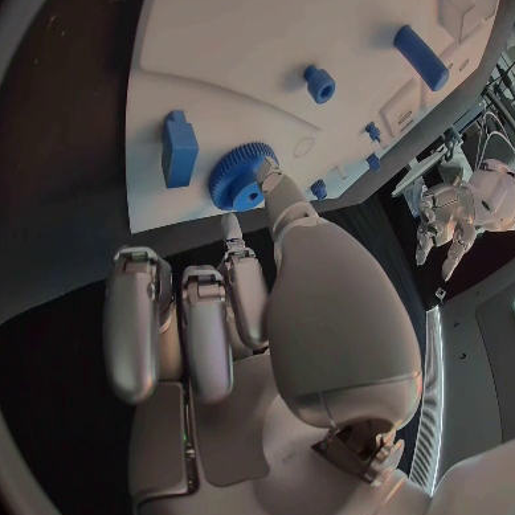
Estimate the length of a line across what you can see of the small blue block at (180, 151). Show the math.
True size ≈ 3.1 cm
Endpoints: (180, 110), (180, 187)
Apparent size = 187 − 110 = 77 px
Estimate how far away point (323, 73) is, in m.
0.070
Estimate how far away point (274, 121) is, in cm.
11.2
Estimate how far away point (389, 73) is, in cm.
9.8
